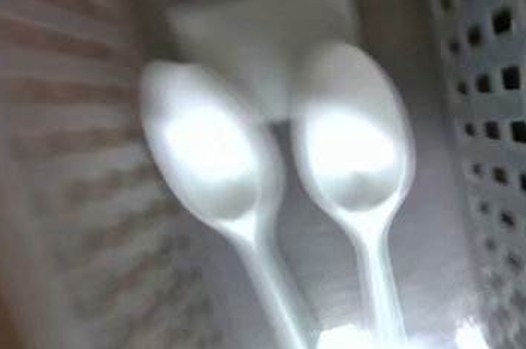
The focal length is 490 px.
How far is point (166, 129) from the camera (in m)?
0.17
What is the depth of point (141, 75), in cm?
18.4
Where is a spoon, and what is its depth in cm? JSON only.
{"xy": [351, 129], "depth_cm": 17.3}
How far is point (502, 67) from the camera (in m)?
0.12
